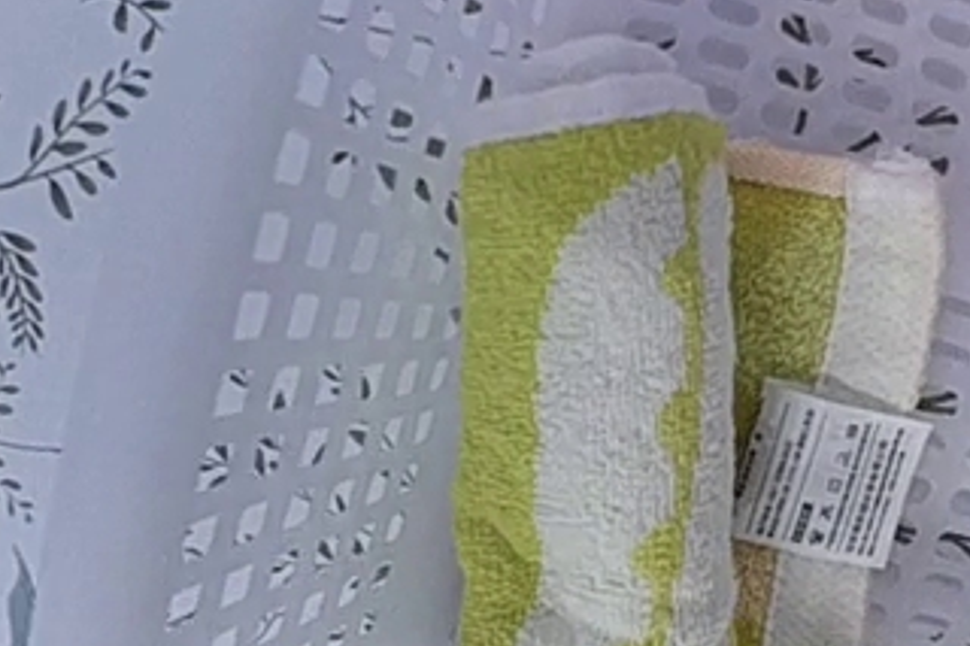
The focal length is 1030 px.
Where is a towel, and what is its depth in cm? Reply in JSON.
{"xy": [592, 483], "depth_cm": 15.4}
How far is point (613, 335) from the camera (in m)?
0.15
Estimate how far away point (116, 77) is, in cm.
23.2
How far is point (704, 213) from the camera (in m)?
0.15
